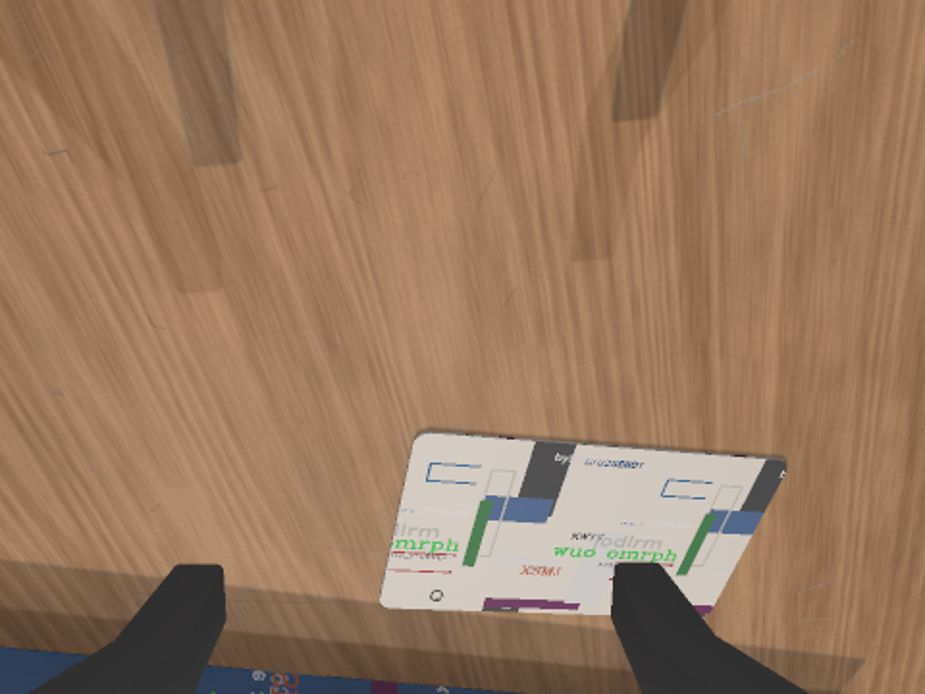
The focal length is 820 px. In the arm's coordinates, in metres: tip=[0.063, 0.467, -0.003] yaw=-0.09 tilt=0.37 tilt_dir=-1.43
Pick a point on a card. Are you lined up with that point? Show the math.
Card: pixel (565, 521)
Spot straight below the gripper: (401, 400)
Error right in the image ≈ 0.036 m
Error up in the image ≈ -0.036 m
Image right, in the arm's axes = (cos(yaw), sin(yaw)) = (cos(-0.09), sin(-0.09)) = (0.996, -0.090)
Image up, in the arm's axes = (-sin(yaw), cos(yaw)) = (0.090, 0.996)
Move = error right × image right + error up × image up = 0.036 × (0.996, -0.090) + (-0.036) × (0.090, 0.996) = (0.033, -0.039) m
Goal = tip + move = (0.063, 0.467) + (0.033, -0.039) = (0.096, 0.428) m
Length of the move = √(0.033² + (-0.039)²) = 0.051 m
Lined up (within 0.02 m)? 0.051 ≥ 0.02, so no
